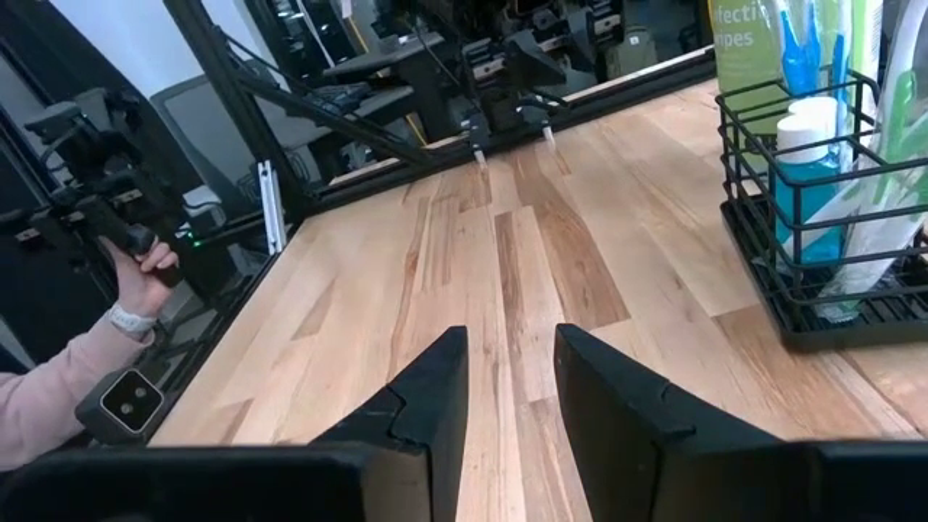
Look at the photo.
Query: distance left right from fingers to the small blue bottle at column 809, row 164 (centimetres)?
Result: right 16.7
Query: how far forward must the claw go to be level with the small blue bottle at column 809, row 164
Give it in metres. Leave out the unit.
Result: 0.154
